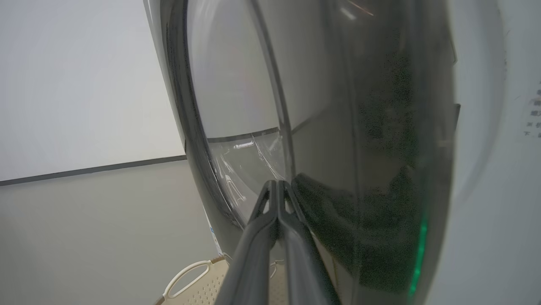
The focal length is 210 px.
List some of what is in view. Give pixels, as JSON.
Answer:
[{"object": "washing machine door", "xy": [372, 169]}]

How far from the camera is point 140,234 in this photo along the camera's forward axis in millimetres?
733

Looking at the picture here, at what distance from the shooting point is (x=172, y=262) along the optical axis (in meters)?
0.610

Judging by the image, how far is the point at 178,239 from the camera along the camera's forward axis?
0.698 m
